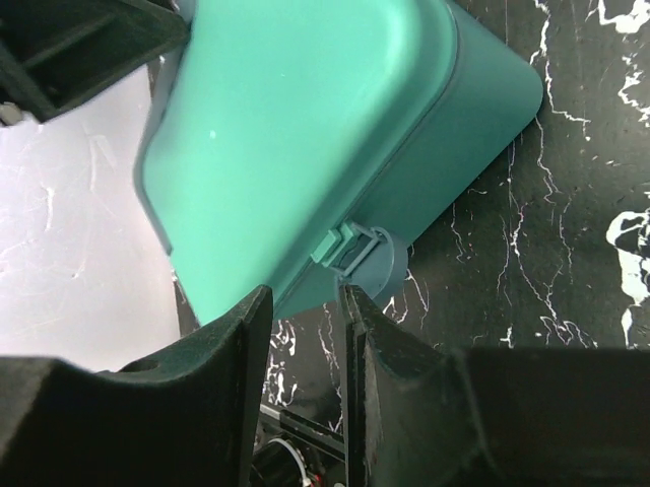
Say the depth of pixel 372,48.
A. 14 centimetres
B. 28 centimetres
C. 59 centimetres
A.

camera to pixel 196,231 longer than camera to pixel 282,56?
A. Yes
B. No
A.

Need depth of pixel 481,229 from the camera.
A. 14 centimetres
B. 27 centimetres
B.

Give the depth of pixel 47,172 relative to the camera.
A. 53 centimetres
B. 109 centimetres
A.

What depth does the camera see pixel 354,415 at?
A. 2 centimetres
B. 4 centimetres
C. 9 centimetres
C.

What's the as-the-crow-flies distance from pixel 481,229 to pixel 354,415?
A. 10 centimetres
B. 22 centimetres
B.

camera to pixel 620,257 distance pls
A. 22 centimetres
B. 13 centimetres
A.

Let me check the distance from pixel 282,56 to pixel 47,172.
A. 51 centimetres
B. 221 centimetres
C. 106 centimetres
A.

